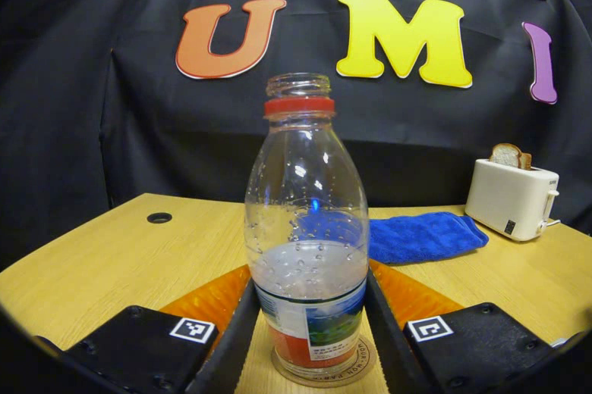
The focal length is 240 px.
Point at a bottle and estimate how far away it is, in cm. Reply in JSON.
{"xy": [305, 229], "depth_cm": 8.9}
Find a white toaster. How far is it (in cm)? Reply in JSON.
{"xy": [514, 193], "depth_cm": 32.2}
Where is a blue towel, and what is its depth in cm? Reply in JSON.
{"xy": [429, 236], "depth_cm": 32.0}
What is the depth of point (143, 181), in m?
0.523
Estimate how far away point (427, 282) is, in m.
0.239
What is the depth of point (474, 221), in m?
0.422
